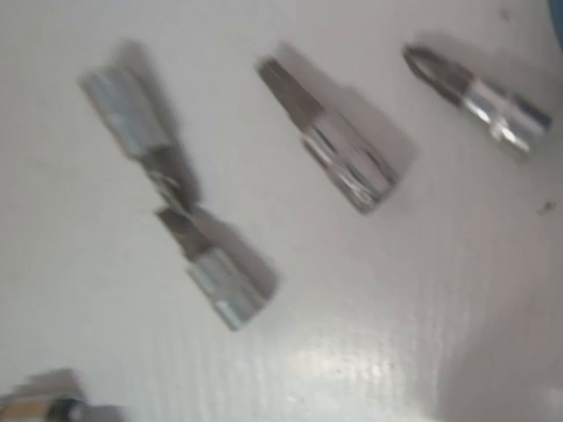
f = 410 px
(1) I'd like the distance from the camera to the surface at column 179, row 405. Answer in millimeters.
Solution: 129mm
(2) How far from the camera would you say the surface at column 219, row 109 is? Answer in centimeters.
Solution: 10.6cm
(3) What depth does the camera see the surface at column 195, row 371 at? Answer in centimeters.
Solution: 12.4cm
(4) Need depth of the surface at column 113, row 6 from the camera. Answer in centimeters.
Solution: 11.1cm
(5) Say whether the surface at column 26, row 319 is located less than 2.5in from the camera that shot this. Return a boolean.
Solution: false
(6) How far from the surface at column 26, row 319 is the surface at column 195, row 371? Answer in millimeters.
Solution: 51mm
